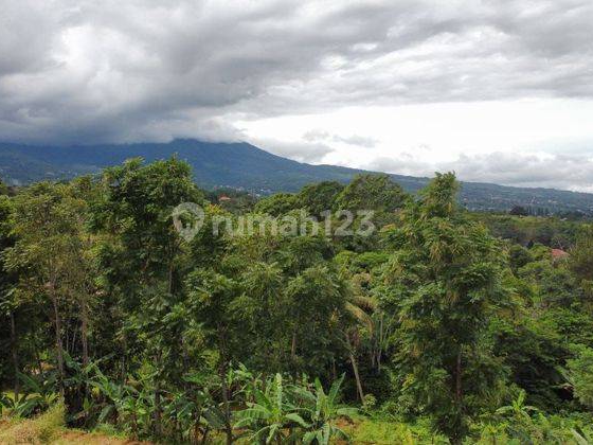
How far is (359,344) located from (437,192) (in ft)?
45.9

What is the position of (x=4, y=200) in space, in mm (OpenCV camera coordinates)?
(-7280, -541, 11834)

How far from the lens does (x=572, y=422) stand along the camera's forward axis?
16.0 metres

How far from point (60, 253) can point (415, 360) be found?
7578 mm

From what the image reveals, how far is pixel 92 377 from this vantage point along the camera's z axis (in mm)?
12001

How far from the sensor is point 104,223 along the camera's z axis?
386 inches

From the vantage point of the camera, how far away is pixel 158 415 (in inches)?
392

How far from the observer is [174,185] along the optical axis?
30.1 feet

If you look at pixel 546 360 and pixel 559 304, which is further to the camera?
pixel 559 304

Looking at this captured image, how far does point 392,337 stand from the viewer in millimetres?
9790

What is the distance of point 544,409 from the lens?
1952cm

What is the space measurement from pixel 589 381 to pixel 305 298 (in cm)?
1253

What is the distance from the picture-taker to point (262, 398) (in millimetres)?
8855

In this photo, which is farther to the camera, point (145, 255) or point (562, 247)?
point (562, 247)

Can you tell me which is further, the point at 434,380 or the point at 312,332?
the point at 312,332

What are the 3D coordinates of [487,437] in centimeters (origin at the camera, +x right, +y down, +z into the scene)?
(487, 548, 1270)

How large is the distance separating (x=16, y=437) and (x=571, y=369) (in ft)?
62.5

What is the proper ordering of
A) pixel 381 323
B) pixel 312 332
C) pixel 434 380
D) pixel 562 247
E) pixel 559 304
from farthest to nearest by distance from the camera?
pixel 562 247
pixel 559 304
pixel 381 323
pixel 312 332
pixel 434 380

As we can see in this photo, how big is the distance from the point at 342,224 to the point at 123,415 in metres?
25.7

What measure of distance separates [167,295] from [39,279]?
4.05m

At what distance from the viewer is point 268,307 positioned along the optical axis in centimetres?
911

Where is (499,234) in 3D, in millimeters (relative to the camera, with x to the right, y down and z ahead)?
(30204, 1824, 74357)

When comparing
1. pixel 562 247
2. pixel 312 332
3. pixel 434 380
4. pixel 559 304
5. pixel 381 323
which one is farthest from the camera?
pixel 562 247
